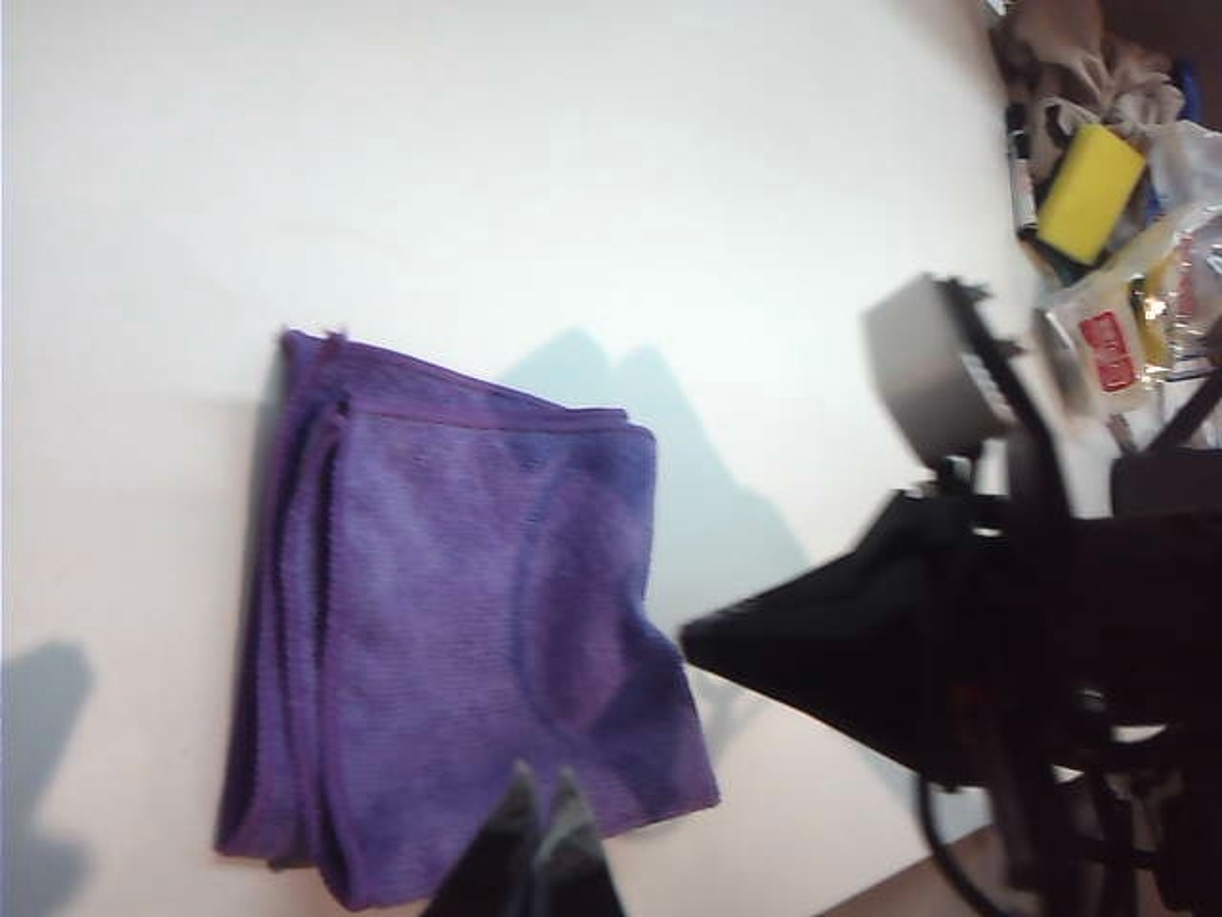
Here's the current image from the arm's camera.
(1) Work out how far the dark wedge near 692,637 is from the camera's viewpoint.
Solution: 27.2 centimetres
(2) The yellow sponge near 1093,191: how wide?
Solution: 7.3 centimetres
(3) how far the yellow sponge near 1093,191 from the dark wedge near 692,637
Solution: 70.9 centimetres
